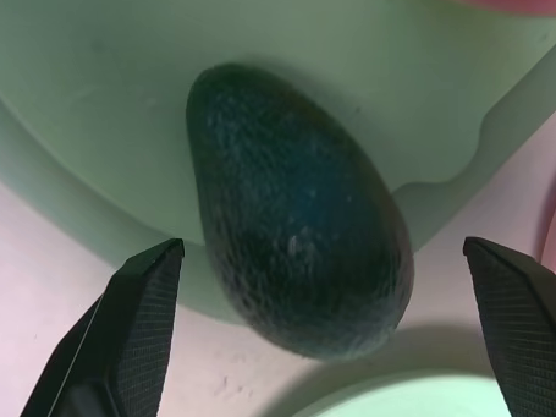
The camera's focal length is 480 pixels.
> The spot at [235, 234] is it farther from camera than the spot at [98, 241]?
no
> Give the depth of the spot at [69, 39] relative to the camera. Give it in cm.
15.7 cm
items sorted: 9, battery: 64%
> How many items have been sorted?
9 items have been sorted.
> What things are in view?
A dark green avocado-like item, a pale green dish, part of another light green item, some pinkish-red edges and two dark gripper fingers.
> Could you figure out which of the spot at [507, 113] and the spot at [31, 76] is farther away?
the spot at [507, 113]
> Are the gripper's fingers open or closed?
Open
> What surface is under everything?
It's a pale, pinkish-white surface with a few faint marks.
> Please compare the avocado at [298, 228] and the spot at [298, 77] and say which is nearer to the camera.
the avocado at [298, 228]
